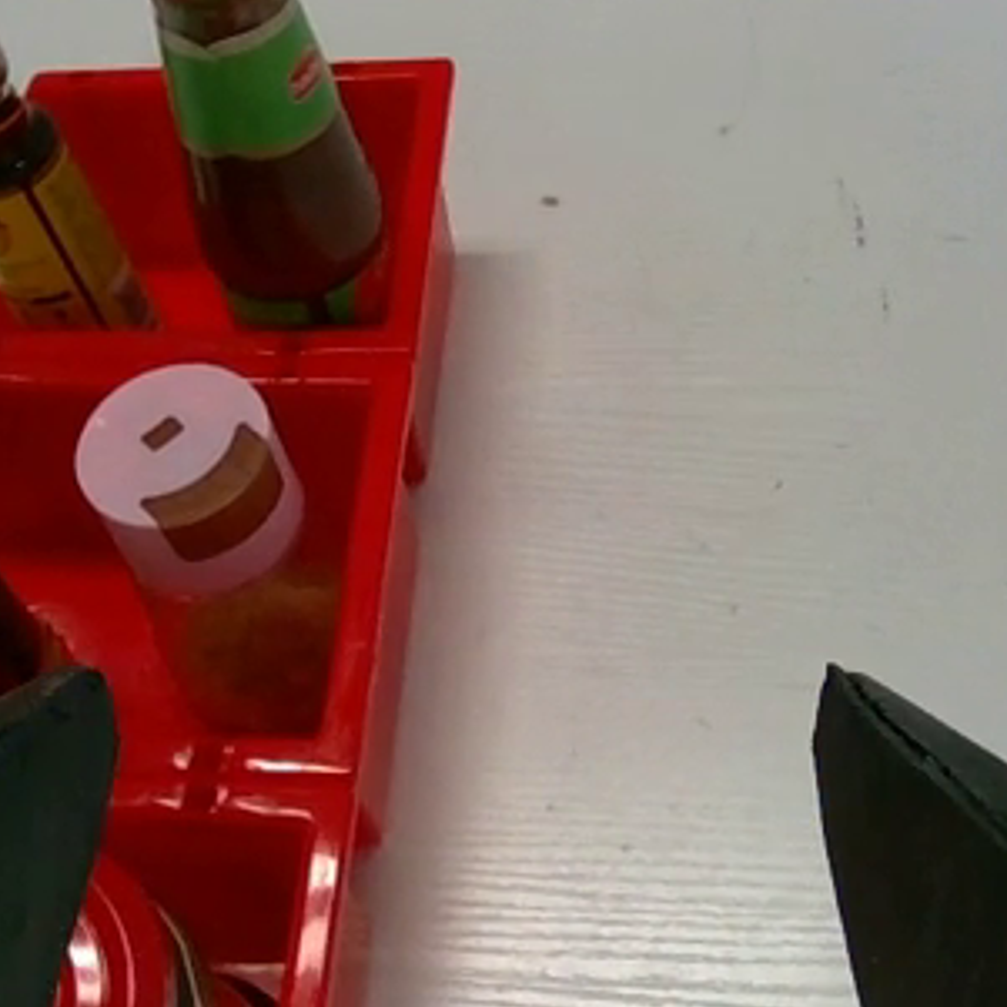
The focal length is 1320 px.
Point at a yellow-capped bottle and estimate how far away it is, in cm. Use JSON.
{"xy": [289, 195], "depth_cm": 33.5}
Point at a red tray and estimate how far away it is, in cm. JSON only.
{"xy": [242, 831], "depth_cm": 29.2}
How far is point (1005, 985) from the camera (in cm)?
9.3
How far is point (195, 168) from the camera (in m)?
0.33
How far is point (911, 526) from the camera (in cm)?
40.2
